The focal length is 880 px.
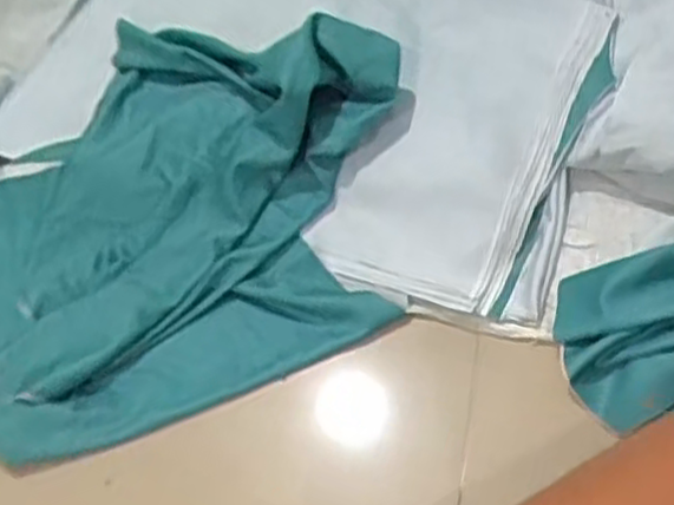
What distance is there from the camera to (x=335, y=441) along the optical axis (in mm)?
554

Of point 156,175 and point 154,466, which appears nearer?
point 154,466

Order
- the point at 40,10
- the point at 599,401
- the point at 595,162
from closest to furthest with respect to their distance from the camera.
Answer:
the point at 599,401, the point at 595,162, the point at 40,10

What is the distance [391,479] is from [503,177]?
0.732 feet

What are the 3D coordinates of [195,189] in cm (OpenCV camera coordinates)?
(-9.1, -4.3, 63.0)

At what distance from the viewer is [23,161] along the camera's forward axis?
682 mm

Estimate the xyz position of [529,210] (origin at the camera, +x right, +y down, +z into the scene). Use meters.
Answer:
(0.131, -0.029, 0.588)

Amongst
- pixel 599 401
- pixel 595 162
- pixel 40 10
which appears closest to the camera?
pixel 599 401

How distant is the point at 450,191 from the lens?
24.33 inches

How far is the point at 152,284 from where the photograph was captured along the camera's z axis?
2.037 ft

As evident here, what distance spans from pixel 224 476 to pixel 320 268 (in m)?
0.144

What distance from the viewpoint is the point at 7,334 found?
2.014 ft

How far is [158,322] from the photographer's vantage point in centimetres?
60.8

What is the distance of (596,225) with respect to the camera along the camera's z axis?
597 millimetres

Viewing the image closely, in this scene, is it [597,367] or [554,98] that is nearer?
[597,367]

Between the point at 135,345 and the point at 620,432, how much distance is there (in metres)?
0.313

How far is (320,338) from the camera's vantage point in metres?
0.588

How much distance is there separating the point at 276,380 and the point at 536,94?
278 millimetres

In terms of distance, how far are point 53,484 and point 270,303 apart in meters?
0.163

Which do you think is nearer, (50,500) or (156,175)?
(50,500)

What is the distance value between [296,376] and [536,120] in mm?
245

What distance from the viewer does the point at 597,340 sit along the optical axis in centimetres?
53.7

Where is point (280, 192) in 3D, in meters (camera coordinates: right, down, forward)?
(-0.035, -0.040, 0.615)
